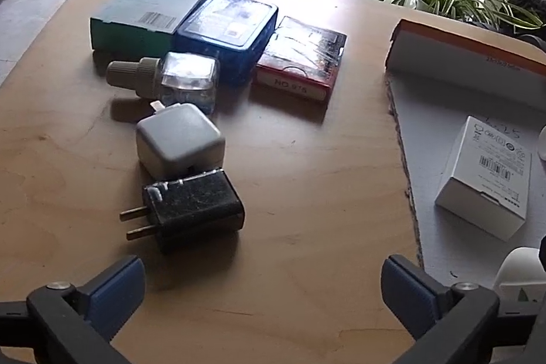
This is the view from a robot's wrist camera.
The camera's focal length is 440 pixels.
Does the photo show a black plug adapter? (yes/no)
Yes.
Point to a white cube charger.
(179,142)
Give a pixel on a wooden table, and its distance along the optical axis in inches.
(44,183), 9.0 inches
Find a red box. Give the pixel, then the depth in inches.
(302,60), 12.6 inches
